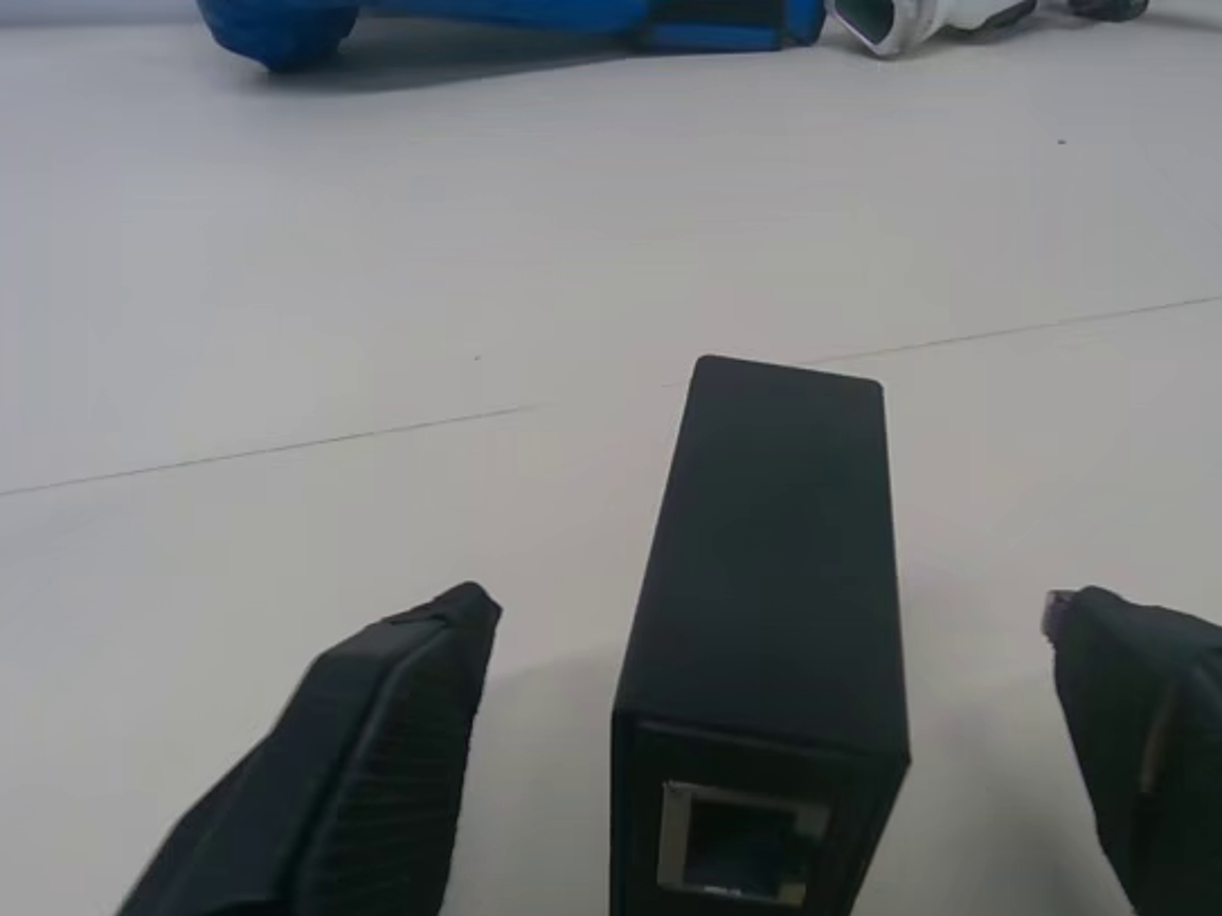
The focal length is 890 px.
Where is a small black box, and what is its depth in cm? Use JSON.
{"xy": [766, 676], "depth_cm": 7.1}
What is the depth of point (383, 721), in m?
0.070
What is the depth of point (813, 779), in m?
0.067
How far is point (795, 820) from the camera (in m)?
0.070
